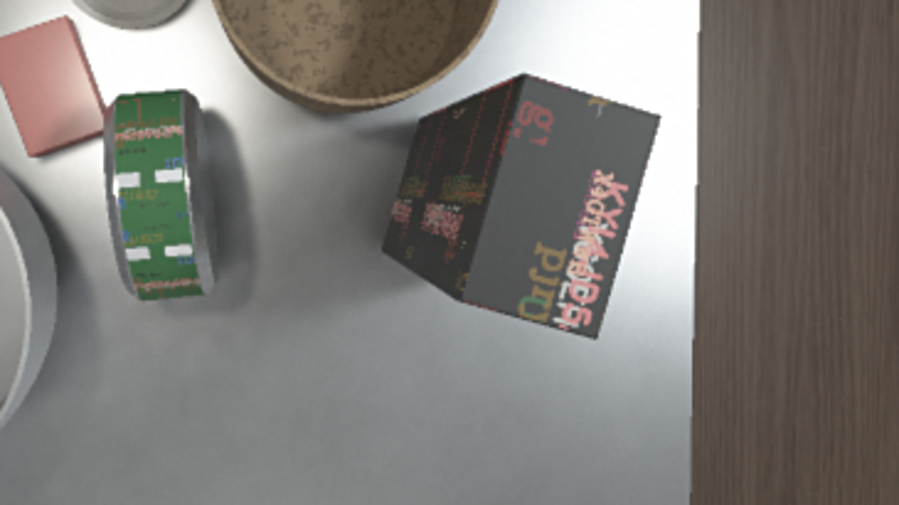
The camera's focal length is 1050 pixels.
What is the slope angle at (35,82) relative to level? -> approximately 0 deg
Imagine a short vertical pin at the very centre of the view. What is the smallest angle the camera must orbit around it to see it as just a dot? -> approximately 10 deg
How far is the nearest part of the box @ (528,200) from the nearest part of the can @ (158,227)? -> approximately 7 centimeters
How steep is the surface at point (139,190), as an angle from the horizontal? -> approximately 3 deg
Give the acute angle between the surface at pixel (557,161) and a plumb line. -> approximately 90 deg
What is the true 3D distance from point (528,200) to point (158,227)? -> approximately 16 centimeters
